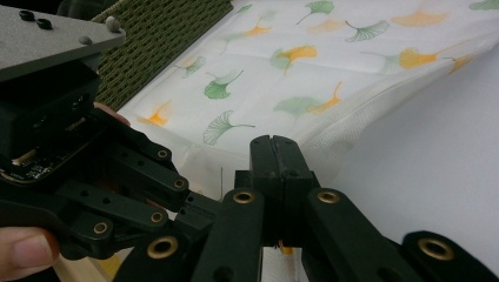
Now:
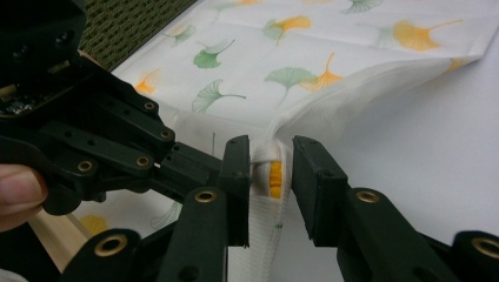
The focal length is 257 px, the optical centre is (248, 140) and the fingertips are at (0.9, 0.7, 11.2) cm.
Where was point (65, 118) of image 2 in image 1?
[81, 174]
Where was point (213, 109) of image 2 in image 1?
[223, 139]
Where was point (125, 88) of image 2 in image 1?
[138, 138]
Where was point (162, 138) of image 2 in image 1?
[176, 188]
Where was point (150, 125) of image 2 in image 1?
[163, 174]
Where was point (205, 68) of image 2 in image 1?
[215, 99]
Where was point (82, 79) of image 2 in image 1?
[97, 133]
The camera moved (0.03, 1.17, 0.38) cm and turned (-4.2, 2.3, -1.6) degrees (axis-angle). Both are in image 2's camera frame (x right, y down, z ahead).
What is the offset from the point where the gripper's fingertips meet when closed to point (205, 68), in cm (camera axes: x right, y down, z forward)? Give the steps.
Same point in image 1: (215, 99)
Lens distortion: small
With the camera's turn undone = (215, 99) rotated by (4.2, -2.3, 1.6) degrees = (205, 78)
Shift in y = 78 - 68 = 10 px
Pixels from centre = 78 - 140 = -62 px
Depth = (focal length × move down - pixels from centre × move ahead) / shift = (257 × 1.17 - (-62) × 0.38) / 10 = (300.69 - (-23.56)) / 10 = 324.25 / 10 = 32.4 cm
Right of the camera = (x - centre x) × depth / focal length = (205 - 248) × 32.4 / 257 = -5.4 cm
Down from the camera = (y - centre y) × depth / focal length = (68 - 140) × 32.4 / 257 = -9.1 cm
Offset = (right, down, depth) - fingertips = (-5.4, -9.1, 32.4) - (0.9, 0.7, 11.2) = (-6.3, -9.8, 21.2) cm
If I closed now, would that point be between the fingertips? no
